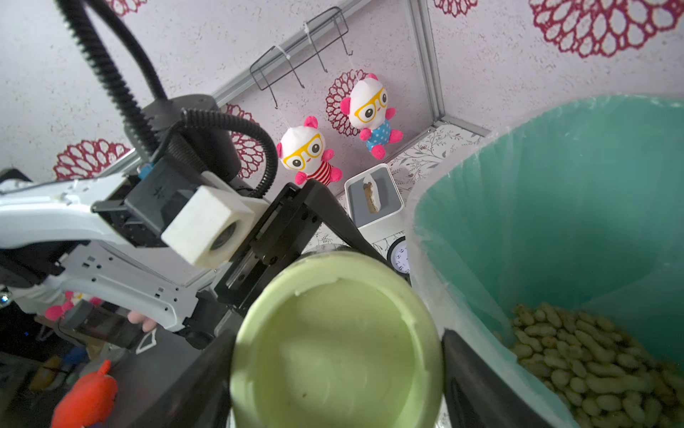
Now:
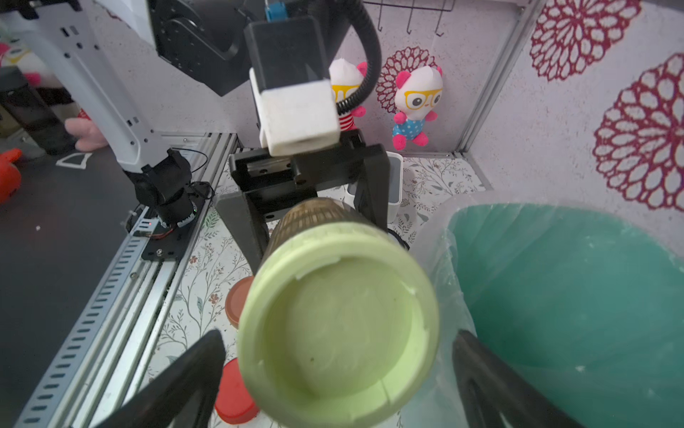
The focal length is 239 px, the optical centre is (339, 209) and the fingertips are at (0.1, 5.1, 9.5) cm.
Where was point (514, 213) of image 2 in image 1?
[475, 165]
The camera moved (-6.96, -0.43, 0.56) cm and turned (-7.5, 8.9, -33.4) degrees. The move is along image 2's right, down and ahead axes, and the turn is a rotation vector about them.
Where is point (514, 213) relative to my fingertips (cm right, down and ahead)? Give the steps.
Same point in image 1: (475, 165)
Lens distortion: small
With the camera's turn undone = (475, 165) rotated by (7.5, -8.9, 33.4) degrees = (442, 206)
Shift in x = 442 - 514 = -72 px
Pixels from centre = 442 - 339 = 103 px
Depth = (focal length · move right - pixels from centre · move ahead) / shift = (239 · (-6.96) - 103 · 0.56) / (-72) = (-1663.44 - 57.68) / (-72) = -1721.12 / (-72) = 23.9 cm
Right of the camera = (x - centre x) · depth / focal length = (514 - 339) · 23.9 / 239 = 17.5 cm
Down from the camera = (y - centre y) · depth / focal length = (213 - 209) · 23.9 / 239 = 0.4 cm
Offset = (right, down, depth) - fingertips = (17.5, 0.4, 23.9) - (0.1, 5.1, 9.5) = (17.4, -4.7, 14.4) cm
Between the fingers? no
